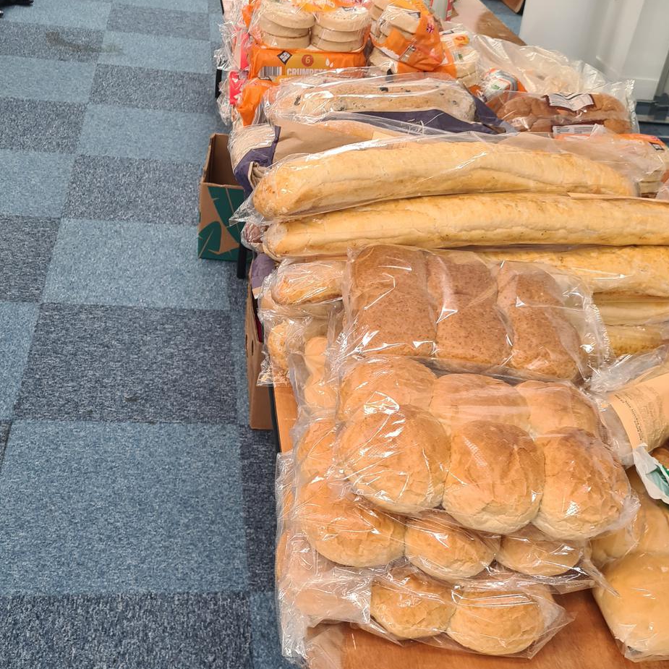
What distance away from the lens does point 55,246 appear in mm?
2541

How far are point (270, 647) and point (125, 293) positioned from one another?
1.25m

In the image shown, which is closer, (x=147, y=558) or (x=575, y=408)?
(x=575, y=408)

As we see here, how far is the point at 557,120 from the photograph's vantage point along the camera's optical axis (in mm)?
1678

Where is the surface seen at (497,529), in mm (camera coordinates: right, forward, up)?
(151, 742, -180)

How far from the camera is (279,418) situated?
3.60 ft

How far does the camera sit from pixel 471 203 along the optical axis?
108cm

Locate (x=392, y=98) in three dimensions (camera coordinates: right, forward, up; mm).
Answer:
(109, 1524, 444)

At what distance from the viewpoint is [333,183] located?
3.43 feet

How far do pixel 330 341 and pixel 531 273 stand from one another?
266 millimetres

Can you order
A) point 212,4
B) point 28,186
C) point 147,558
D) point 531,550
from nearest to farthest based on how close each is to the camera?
point 531,550 → point 147,558 → point 28,186 → point 212,4

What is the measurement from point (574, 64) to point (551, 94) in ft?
1.23

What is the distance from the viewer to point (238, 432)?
1.94 meters

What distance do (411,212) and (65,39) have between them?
12.1 feet

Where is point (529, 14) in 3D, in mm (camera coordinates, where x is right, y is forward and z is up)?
(964, 3989, 1580)

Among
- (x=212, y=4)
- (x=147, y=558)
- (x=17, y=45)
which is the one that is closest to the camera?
(x=147, y=558)

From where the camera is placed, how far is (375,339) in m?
0.89

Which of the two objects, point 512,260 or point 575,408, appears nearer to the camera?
point 575,408

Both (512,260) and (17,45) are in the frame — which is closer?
(512,260)

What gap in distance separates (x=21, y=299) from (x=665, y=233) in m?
1.78

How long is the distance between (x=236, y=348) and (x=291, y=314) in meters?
1.11

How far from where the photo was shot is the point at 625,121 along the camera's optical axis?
176 centimetres

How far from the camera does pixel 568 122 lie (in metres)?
1.68
